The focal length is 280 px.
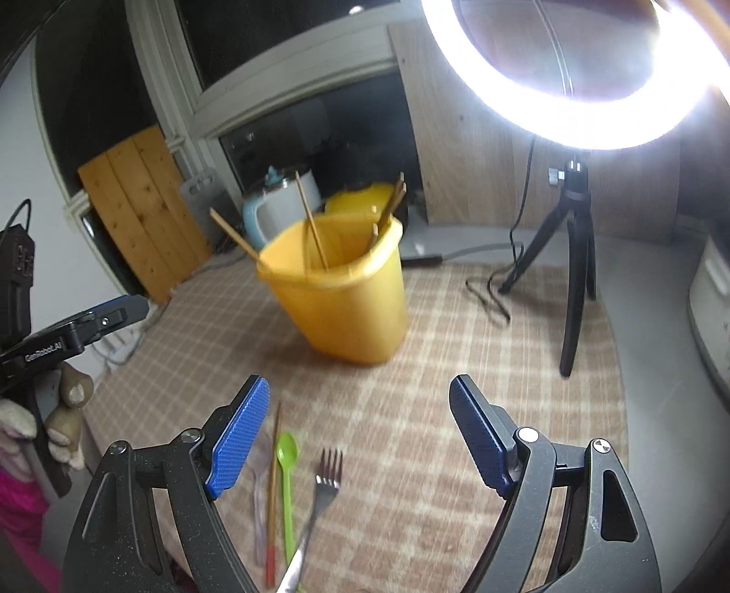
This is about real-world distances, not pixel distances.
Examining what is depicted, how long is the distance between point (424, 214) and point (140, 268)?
2.291 feet

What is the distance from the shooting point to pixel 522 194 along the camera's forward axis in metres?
0.406

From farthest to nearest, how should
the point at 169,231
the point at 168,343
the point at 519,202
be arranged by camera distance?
the point at 169,231 > the point at 168,343 > the point at 519,202

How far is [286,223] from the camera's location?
1.821ft

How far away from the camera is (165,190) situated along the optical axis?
58.2 cm

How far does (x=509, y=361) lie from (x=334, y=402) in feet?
0.646

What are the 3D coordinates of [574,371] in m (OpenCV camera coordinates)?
(0.229, 0.073, 0.229)

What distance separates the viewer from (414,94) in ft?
1.236

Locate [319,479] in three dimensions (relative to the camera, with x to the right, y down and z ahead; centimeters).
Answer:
(-3.9, 16.9, 23.1)

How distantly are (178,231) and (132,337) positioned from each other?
1.033ft

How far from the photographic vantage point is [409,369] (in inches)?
11.90

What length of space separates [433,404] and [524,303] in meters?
0.182

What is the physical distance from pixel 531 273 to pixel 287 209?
1.518 ft

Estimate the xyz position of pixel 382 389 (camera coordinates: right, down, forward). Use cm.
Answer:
(2.4, 9.3, 29.2)

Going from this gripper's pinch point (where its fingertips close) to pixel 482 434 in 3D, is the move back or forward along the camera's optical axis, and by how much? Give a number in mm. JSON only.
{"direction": "back", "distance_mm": 53}

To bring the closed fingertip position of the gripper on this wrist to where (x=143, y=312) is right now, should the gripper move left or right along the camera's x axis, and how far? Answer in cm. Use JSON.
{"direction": "left", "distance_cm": 16.6}

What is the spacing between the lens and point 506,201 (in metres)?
0.430

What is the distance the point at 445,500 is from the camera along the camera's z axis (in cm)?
18.8

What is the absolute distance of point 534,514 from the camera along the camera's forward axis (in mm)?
40

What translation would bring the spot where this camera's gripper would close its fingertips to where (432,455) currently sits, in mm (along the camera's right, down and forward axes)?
(65, 101, 94)

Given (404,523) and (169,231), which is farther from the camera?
(169,231)

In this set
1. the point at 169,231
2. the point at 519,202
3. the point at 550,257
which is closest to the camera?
the point at 550,257

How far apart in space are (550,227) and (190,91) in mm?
899

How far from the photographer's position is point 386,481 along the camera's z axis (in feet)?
0.708

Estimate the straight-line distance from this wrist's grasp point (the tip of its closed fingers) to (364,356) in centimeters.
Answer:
18.0

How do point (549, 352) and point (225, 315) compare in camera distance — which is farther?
point (225, 315)
